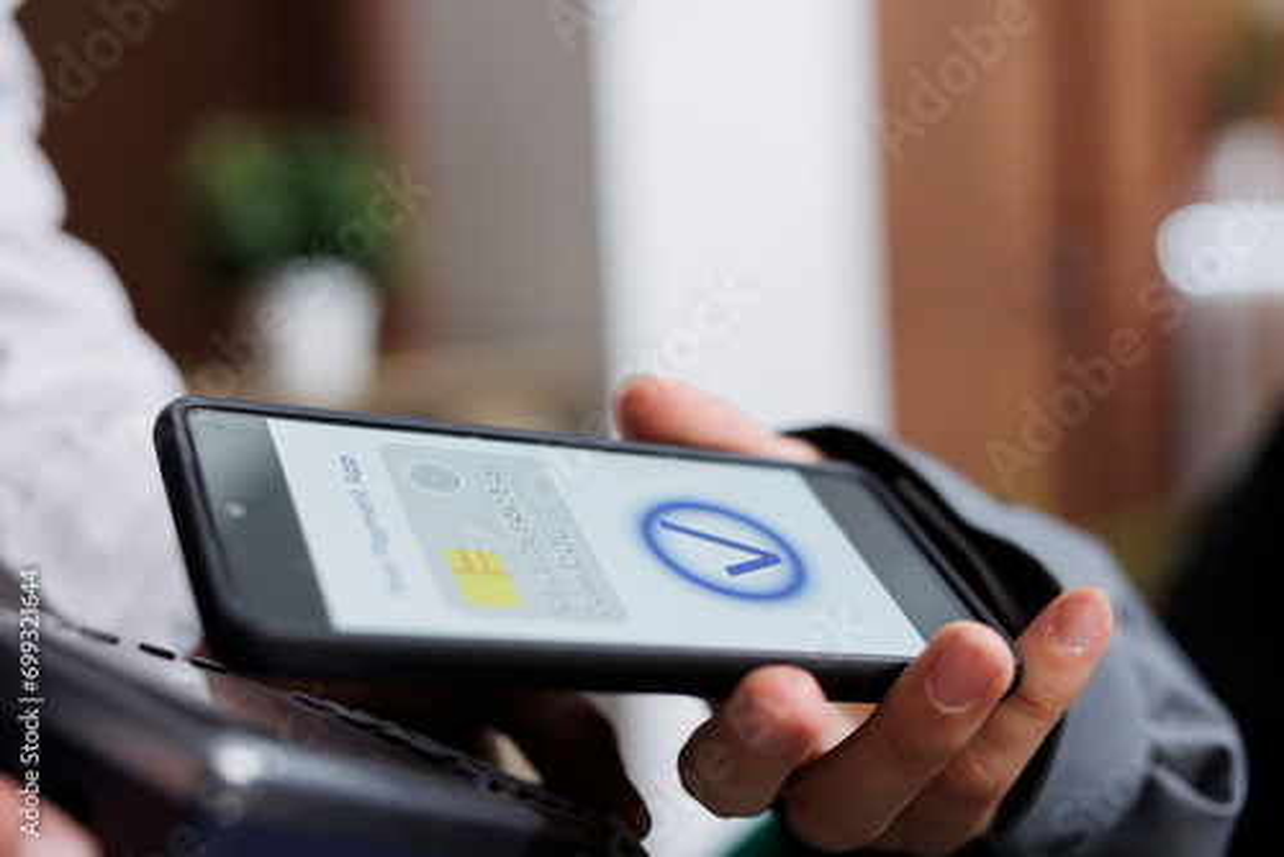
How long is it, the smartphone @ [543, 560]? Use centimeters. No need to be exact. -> ~17 centimetres
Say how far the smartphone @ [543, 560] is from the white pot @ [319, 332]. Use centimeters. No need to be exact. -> ~77 centimetres
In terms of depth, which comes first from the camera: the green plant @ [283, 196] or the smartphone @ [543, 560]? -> The smartphone
